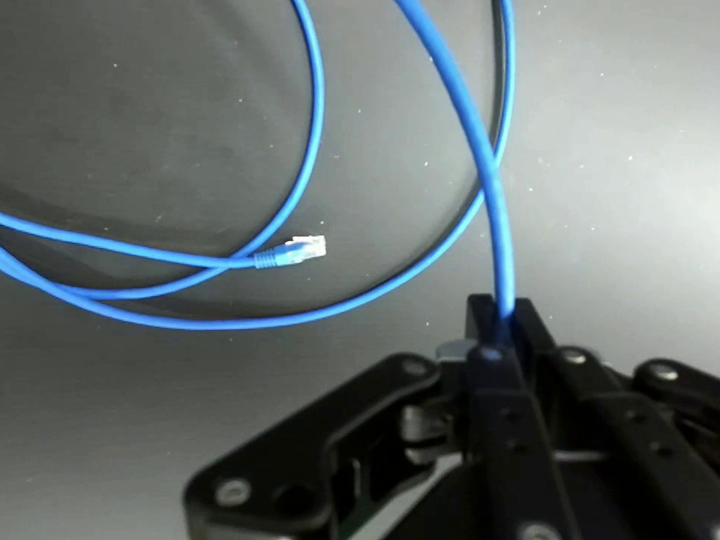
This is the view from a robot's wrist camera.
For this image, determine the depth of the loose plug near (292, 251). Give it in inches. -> approximately 13.1 in
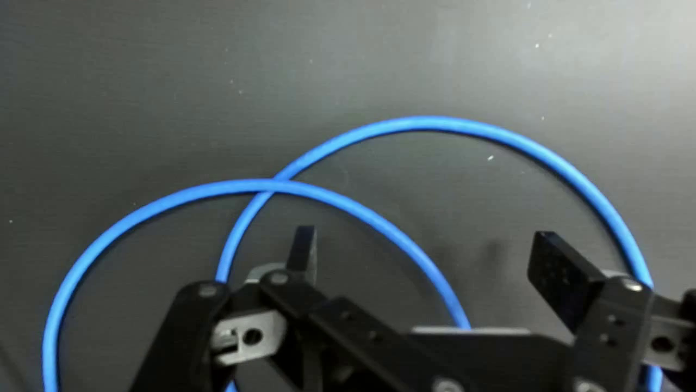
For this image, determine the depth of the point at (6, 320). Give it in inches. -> approximately 8.2 in
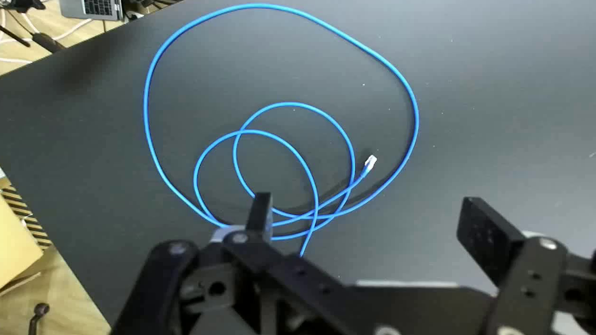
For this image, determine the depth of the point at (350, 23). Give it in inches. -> approximately 21.0 in
